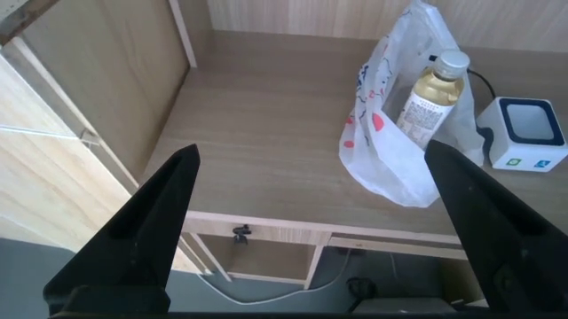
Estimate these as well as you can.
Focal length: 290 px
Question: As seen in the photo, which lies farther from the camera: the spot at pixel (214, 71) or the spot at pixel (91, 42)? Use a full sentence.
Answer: In terms of distance to the camera, between the spot at pixel (214, 71) and the spot at pixel (91, 42) the larger belongs to the spot at pixel (214, 71).

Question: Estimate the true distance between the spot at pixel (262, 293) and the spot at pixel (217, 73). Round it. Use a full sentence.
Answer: distance from the spot at pixel (262, 293) to the spot at pixel (217, 73) is roughly 75 cm

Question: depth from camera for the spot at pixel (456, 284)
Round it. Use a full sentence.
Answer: The estimated depth of the spot at pixel (456, 284) from the camera is 94 cm.

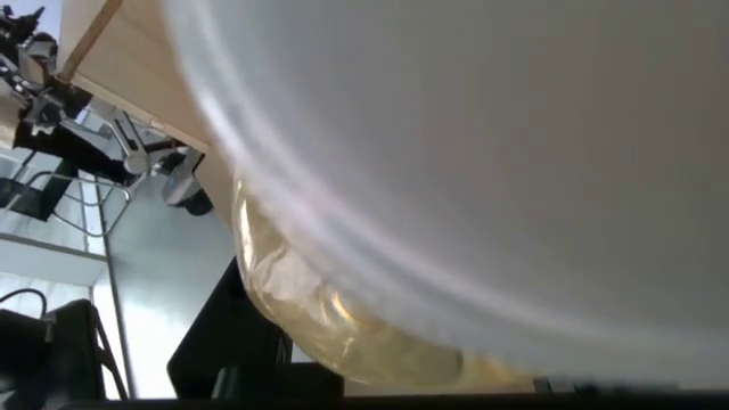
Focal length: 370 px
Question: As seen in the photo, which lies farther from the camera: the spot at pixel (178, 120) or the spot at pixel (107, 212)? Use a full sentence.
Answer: In terms of distance to the camera, between the spot at pixel (178, 120) and the spot at pixel (107, 212) the larger belongs to the spot at pixel (107, 212).

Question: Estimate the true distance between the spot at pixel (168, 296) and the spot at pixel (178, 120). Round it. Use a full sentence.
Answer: distance from the spot at pixel (168, 296) to the spot at pixel (178, 120) is roughly 151 cm

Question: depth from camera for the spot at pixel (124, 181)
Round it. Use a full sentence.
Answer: The estimated depth of the spot at pixel (124, 181) from the camera is 250 cm.

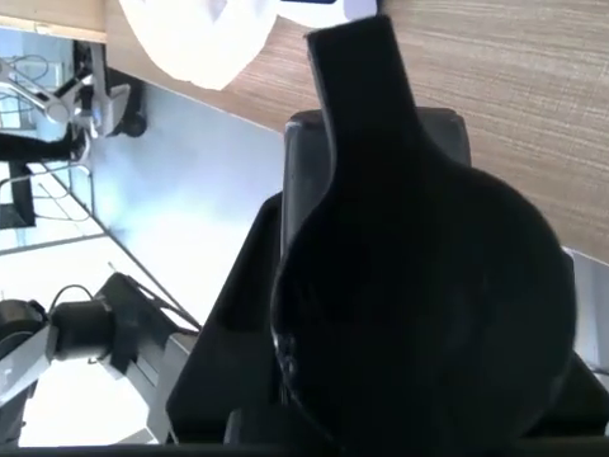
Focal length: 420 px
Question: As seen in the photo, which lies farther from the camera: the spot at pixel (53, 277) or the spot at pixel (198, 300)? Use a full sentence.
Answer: In terms of distance to the camera, between the spot at pixel (53, 277) and the spot at pixel (198, 300) the larger belongs to the spot at pixel (53, 277).

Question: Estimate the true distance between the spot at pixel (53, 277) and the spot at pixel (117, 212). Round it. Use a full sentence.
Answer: distance from the spot at pixel (53, 277) to the spot at pixel (117, 212) is roughly 54 cm

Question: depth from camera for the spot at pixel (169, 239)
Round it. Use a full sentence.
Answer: The estimated depth of the spot at pixel (169, 239) from the camera is 228 cm.

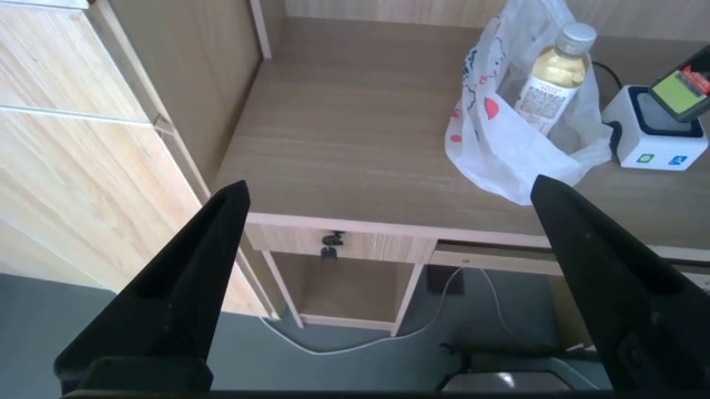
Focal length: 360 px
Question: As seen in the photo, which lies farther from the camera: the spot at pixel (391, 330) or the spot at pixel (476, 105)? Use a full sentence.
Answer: In terms of distance to the camera, between the spot at pixel (391, 330) and the spot at pixel (476, 105) the larger belongs to the spot at pixel (391, 330).

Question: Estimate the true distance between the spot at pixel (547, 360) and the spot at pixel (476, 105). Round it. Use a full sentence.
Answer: distance from the spot at pixel (547, 360) to the spot at pixel (476, 105) is roughly 87 cm

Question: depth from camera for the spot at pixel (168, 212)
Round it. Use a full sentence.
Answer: The estimated depth of the spot at pixel (168, 212) from the camera is 58 cm.

